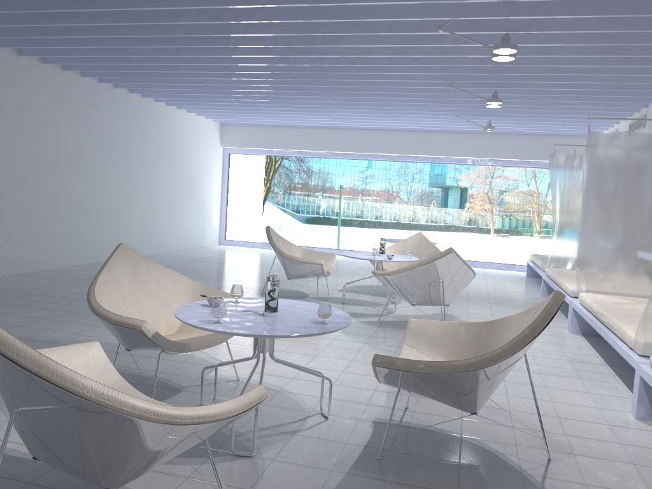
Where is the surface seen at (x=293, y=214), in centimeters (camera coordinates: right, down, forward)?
(-74, -70, 1298)

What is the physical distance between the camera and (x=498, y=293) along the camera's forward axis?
738cm

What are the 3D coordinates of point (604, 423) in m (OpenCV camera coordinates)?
(1.47, 0.95, 2.99)

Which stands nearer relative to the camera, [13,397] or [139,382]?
[13,397]

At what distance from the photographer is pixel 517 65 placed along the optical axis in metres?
5.33

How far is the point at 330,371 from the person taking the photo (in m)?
3.59

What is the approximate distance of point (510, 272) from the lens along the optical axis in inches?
397

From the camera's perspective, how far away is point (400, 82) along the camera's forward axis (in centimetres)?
663

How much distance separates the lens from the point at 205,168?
10.9 metres

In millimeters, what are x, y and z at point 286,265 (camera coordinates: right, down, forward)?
(-412, 221, 5852)

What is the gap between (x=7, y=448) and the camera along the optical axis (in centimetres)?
229

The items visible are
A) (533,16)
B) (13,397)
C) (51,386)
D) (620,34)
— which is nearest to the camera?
(51,386)

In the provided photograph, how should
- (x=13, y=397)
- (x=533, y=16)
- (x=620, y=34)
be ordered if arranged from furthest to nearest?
(x=620, y=34) > (x=533, y=16) > (x=13, y=397)

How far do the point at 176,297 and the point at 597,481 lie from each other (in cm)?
239

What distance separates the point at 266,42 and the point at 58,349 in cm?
384

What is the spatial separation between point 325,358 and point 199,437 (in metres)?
2.27

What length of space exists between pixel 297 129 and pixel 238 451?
30.0ft

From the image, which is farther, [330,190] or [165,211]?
[330,190]

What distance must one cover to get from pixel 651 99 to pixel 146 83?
625cm

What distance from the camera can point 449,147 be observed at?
10296mm

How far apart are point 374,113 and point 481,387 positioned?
7055mm

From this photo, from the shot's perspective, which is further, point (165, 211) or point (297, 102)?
point (165, 211)

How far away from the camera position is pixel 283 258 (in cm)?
579
